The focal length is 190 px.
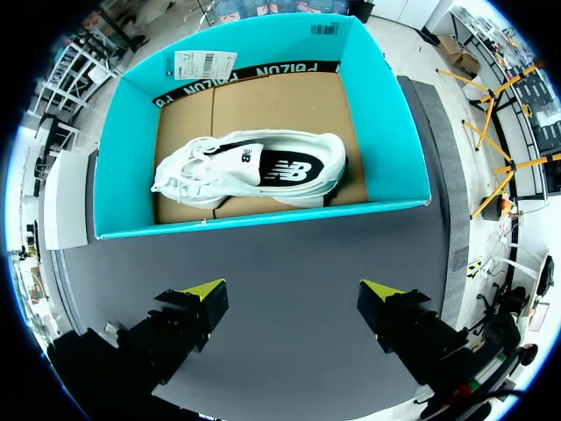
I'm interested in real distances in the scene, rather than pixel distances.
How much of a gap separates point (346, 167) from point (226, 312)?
332 mm

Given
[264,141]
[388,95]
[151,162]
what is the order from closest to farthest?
[388,95], [264,141], [151,162]

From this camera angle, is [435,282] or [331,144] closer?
[331,144]

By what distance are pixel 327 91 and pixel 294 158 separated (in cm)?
17.0

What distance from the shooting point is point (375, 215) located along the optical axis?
286 millimetres

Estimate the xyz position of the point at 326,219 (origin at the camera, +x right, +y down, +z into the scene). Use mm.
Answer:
(52, 6, 287)

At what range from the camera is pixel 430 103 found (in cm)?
28.8

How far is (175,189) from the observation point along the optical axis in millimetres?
213

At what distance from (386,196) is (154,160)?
420 mm

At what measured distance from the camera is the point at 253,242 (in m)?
0.290

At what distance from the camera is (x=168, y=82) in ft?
0.713

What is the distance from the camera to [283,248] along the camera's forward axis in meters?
0.289

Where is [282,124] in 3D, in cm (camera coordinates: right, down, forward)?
(-1.9, -15.4, 28.6)

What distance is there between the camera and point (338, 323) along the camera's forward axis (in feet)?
0.944

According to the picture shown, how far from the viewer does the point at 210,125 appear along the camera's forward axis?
0.287m

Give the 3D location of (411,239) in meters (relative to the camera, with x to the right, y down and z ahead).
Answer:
(0.215, 0.042, 0.286)

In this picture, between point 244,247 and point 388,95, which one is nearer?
point 388,95

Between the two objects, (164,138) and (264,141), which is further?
(164,138)

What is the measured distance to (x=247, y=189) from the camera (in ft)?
0.631

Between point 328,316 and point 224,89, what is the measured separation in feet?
1.545

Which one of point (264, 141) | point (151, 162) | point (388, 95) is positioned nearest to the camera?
point (388, 95)

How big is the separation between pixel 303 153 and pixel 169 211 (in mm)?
261

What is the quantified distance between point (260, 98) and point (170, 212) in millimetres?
268
